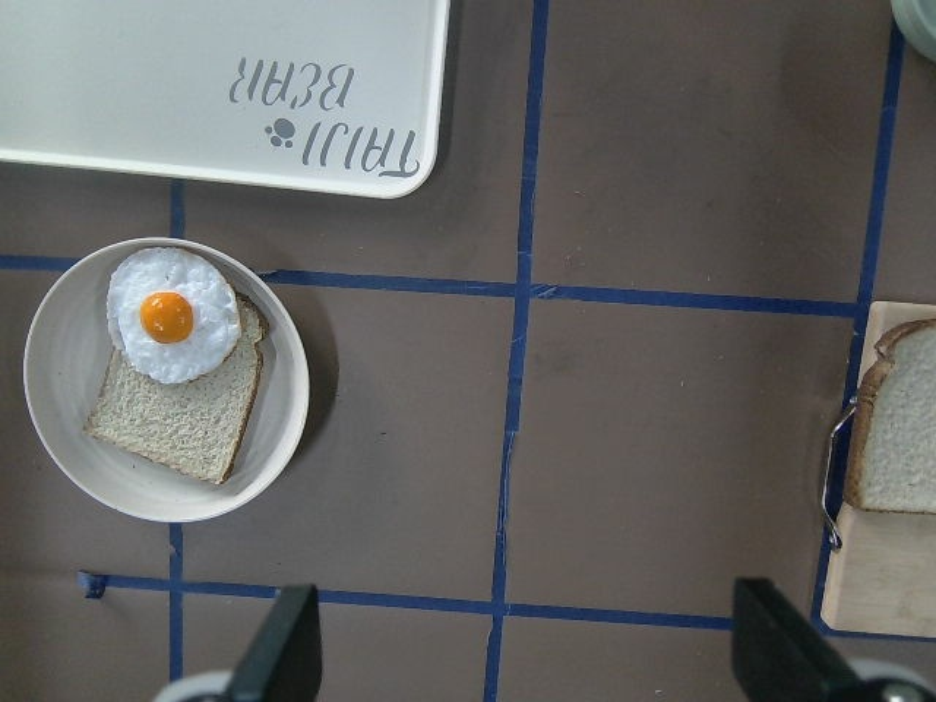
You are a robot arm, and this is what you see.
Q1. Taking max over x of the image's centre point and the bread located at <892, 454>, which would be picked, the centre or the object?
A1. The object.

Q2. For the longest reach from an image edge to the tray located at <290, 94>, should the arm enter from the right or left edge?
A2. Right.

